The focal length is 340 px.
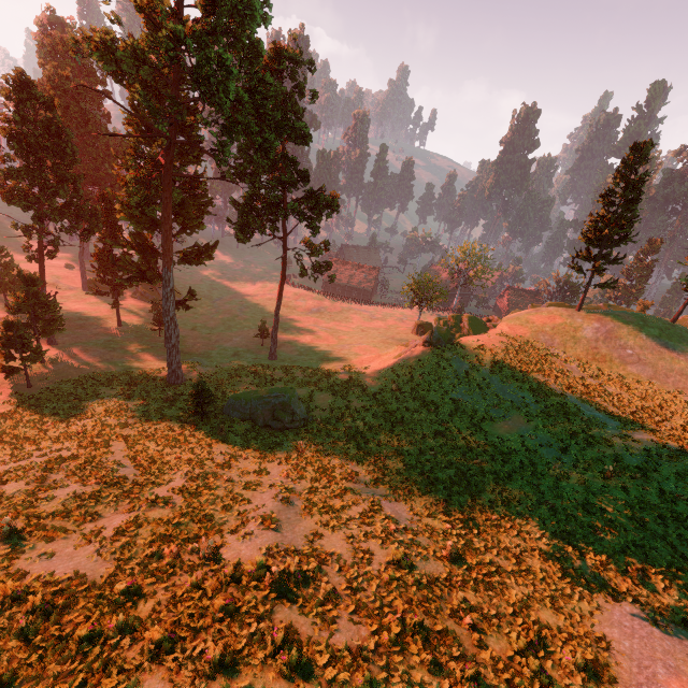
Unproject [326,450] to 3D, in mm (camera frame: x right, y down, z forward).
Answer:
(-1163, 7016, 22562)

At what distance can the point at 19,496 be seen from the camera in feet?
46.0

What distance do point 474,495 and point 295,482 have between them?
31.6 feet

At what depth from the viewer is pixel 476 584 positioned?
12.3 meters

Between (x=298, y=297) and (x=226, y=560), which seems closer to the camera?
(x=226, y=560)

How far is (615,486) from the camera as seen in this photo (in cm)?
1780

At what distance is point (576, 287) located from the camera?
7744 cm

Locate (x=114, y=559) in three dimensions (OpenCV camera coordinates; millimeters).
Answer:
(-7292, 6848, 10930)

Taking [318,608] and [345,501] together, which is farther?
[345,501]

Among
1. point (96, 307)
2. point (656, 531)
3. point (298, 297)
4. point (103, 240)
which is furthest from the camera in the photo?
point (298, 297)

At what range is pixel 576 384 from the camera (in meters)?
29.5

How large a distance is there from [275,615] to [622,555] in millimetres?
14609

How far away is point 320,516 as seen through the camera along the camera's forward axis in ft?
50.0

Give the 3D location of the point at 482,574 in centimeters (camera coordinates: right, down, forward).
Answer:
(523, 874, 1303)

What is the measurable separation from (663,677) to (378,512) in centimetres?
961

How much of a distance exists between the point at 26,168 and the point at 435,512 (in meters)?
40.8

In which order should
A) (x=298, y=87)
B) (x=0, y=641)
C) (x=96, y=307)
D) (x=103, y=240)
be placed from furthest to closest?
(x=96, y=307) > (x=103, y=240) > (x=298, y=87) > (x=0, y=641)

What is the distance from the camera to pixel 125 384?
101 feet

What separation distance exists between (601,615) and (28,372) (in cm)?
4169

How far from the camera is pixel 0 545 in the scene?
438 inches

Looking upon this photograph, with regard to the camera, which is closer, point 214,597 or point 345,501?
point 214,597

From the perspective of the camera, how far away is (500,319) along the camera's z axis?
130 feet

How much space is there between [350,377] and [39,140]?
34.0 m
